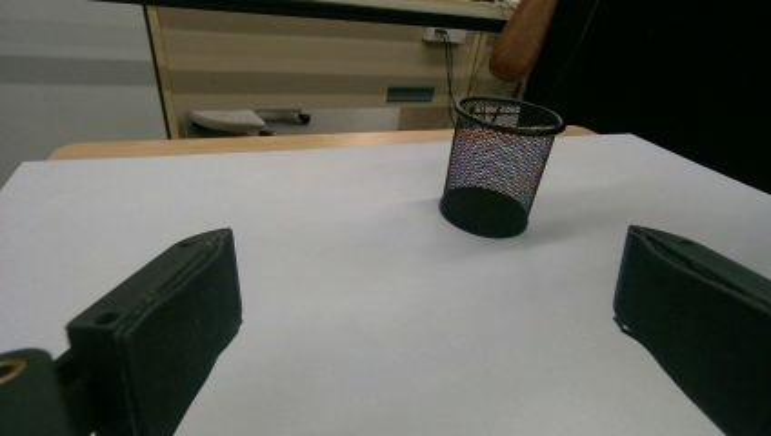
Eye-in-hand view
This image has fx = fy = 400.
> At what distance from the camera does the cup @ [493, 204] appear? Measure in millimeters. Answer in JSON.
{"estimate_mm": 326}
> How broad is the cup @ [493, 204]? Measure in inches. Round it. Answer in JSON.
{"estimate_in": 3}
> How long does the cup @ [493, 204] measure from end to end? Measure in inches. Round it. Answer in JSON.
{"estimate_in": 5}
